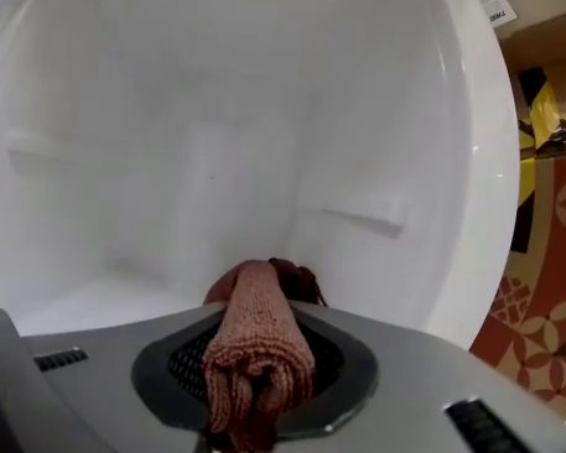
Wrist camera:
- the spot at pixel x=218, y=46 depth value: 13 cm.
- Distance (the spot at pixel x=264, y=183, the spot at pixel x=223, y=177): 5 cm.
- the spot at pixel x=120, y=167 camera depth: 15 cm.
